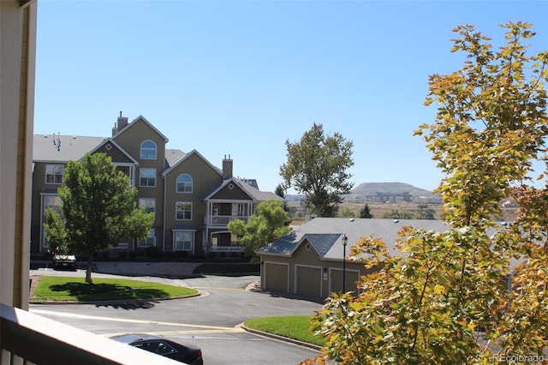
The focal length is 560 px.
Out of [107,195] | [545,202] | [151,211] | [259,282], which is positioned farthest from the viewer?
[151,211]

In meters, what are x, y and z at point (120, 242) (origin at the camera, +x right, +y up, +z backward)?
(-13.26, -5.13, -48.34)

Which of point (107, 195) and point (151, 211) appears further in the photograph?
point (151, 211)

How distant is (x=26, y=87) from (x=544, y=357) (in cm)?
533

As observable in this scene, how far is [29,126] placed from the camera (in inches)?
168

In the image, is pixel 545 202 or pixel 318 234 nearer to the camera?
pixel 545 202

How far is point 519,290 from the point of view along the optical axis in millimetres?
6012

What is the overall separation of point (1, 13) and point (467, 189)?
421cm

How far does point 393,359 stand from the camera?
15.5 feet

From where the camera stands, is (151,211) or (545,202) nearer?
(545,202)

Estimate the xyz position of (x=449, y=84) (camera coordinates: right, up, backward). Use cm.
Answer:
(198, 110, -631)

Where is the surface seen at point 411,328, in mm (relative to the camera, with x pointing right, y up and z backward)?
(1176, -1249, -4797)

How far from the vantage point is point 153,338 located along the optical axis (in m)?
14.2

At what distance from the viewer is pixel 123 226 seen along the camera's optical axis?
33.6 meters

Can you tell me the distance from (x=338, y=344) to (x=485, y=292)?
1.44 metres

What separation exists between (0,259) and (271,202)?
133 ft

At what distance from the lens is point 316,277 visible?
36406 millimetres

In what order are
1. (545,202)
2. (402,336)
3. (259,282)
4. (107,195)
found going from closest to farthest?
(402,336) < (545,202) < (107,195) < (259,282)

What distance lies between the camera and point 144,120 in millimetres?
49062

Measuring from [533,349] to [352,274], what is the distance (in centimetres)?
2912

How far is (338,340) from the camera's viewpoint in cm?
499

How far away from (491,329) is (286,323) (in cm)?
1871

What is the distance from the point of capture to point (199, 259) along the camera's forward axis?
165 ft
